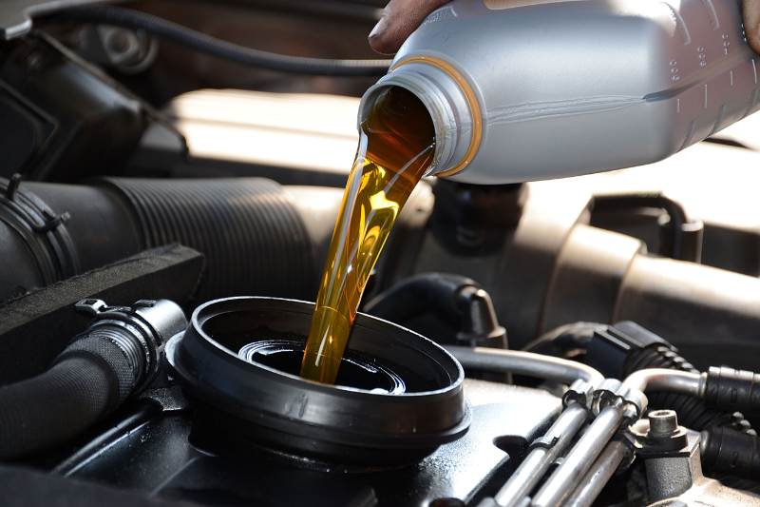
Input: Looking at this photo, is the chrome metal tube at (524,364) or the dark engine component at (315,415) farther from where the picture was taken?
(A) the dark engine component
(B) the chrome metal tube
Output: B
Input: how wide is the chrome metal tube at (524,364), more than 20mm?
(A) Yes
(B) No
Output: B
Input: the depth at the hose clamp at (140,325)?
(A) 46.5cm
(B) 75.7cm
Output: A
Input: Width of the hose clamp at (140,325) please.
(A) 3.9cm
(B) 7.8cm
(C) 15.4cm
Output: A
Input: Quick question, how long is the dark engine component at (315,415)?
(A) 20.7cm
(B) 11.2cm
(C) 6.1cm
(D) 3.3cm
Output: B
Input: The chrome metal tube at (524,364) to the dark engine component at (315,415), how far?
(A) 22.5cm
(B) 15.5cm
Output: B
